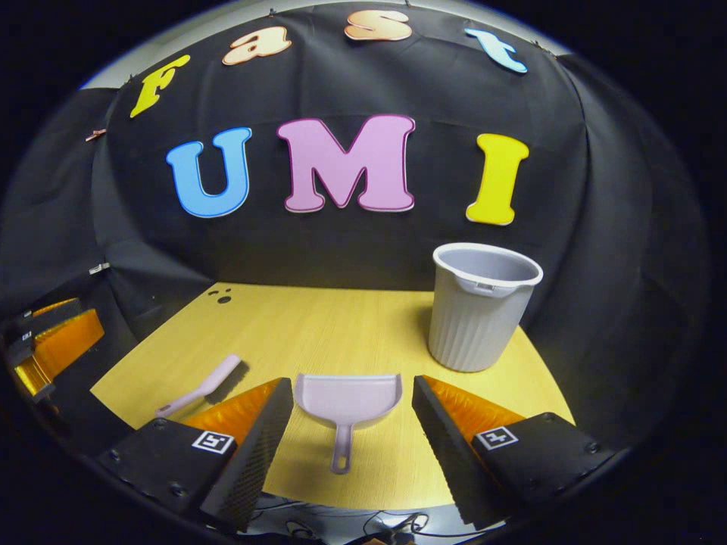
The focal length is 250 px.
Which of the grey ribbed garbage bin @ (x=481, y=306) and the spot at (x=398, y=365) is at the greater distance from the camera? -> the spot at (x=398, y=365)
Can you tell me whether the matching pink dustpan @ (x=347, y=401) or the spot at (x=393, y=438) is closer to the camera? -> the spot at (x=393, y=438)
